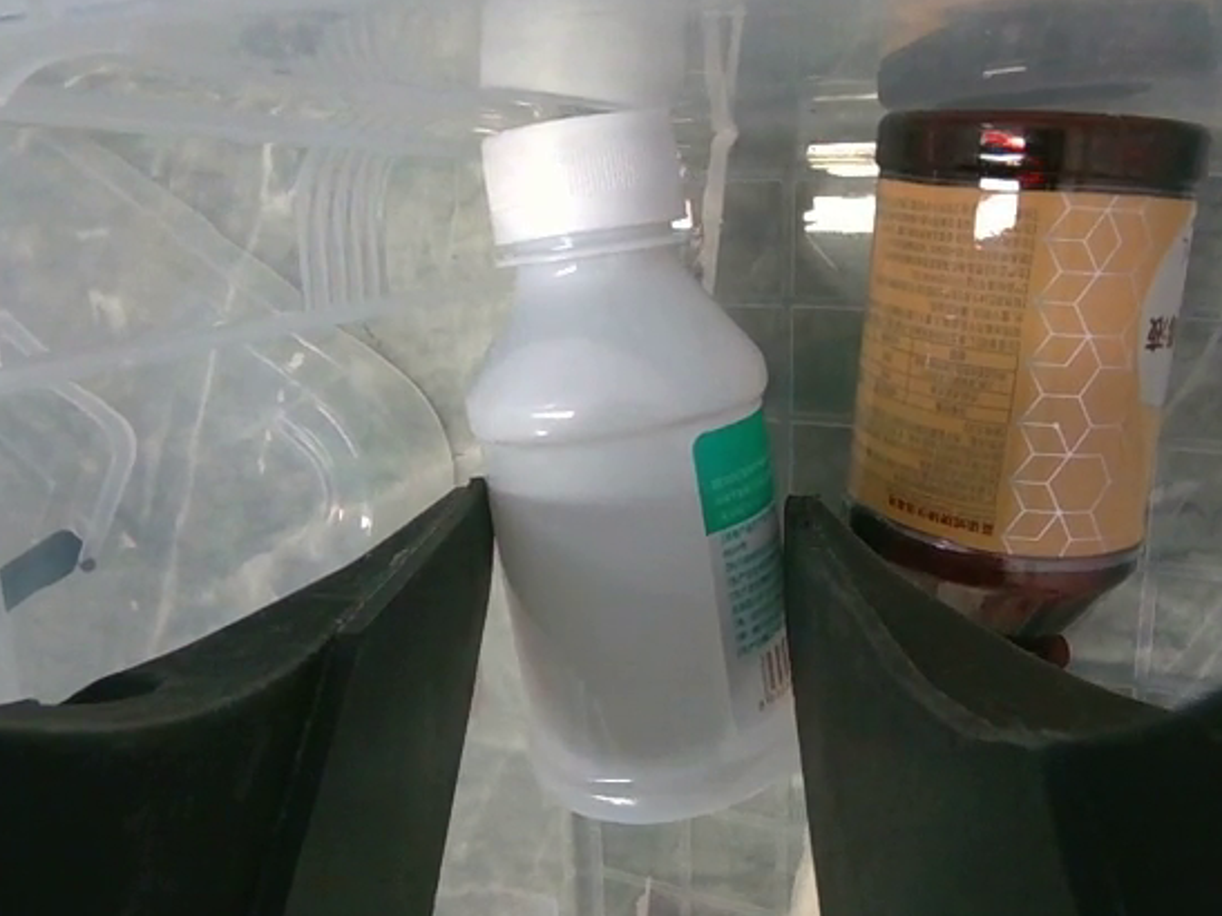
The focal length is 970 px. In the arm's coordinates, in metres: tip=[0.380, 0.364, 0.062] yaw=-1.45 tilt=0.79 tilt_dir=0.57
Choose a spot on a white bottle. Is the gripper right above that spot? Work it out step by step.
White bottle: pixel (617, 427)
Going straight down, the gripper lands at: (634, 510)
Error right in the image: about 0.007 m
Error up in the image: about 0.017 m
Image right, in the arm's axes = (cos(yaw), sin(yaw)) = (cos(-1.45), sin(-1.45)) = (0.121, -0.993)
Image up, in the arm's axes = (-sin(yaw), cos(yaw)) = (0.993, 0.121)
Move = error right * image right + error up * image up = 0.007 * (0.121, -0.993) + 0.017 * (0.993, 0.121) = (0.018, -0.005) m
Target = tip + move = (0.380, 0.364) + (0.018, -0.005) = (0.398, 0.359) m
Length of the move = sqrt(0.018^2 + (-0.005)^2) = 0.019 m
Lined up (within 0.02 m)? 0.019 < 0.02, so yes
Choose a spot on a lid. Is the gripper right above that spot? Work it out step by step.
Lid: pixel (579, 170)
Going straight down, the gripper lands at: (634, 510)
Error right in the image: about -0.001 m
Error up in the image: about 0.050 m
Image right, in the arm's axes = (cos(yaw), sin(yaw)) = (cos(-1.45), sin(-1.45)) = (0.121, -0.993)
Image up, in the arm's axes = (-sin(yaw), cos(yaw)) = (0.993, 0.121)
Move = error right * image right + error up * image up = -0.001 * (0.121, -0.993) + 0.050 * (0.993, 0.121) = (0.050, 0.007) m
Target = tip + move = (0.380, 0.364) + (0.050, 0.007) = (0.430, 0.371) m
Length of the move = sqrt(0.050^2 + 0.007^2) = 0.050 m
Lined up (within 0.02 m)? 0.050 >= 0.02, so no
